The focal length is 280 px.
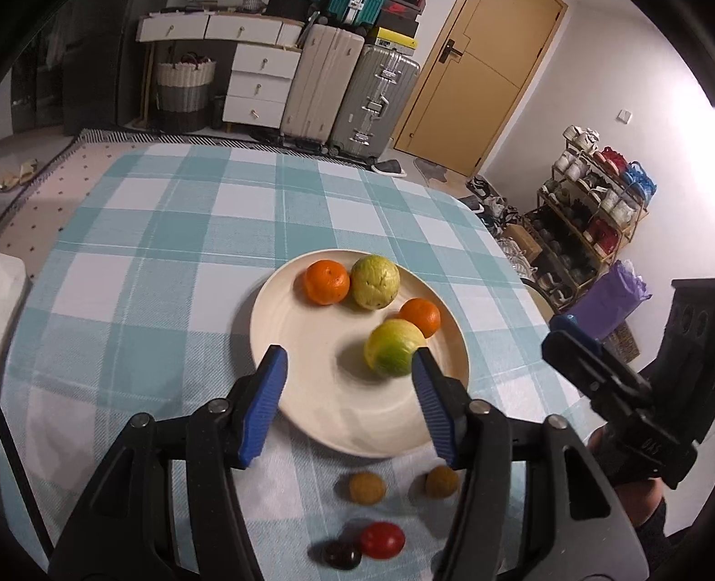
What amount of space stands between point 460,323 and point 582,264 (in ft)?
5.824

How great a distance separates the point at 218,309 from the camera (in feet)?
0.815

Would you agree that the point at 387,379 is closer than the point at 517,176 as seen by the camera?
Yes

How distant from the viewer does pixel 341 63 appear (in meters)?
1.307

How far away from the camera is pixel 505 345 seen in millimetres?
371

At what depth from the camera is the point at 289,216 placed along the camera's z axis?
0.374m

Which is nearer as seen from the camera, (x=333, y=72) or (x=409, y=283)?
(x=409, y=283)

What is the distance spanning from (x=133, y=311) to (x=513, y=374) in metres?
0.465

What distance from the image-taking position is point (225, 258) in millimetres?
289

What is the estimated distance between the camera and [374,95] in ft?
4.857

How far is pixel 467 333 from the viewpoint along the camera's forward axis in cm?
35.6

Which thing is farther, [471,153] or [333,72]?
[471,153]

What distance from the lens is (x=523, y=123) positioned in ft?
6.824

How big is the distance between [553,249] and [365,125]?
1565 mm

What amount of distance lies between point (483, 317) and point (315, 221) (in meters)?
0.286

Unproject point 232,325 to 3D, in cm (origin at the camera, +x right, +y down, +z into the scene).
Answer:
(-11.8, 3.4, 24.4)

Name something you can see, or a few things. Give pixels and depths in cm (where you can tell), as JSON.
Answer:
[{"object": "shoe rack", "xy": [593, 213]}, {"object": "cream plate", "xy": [311, 394], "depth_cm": 22.9}]

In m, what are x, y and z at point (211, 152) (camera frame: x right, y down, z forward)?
(-0.267, -0.252, 0.417)
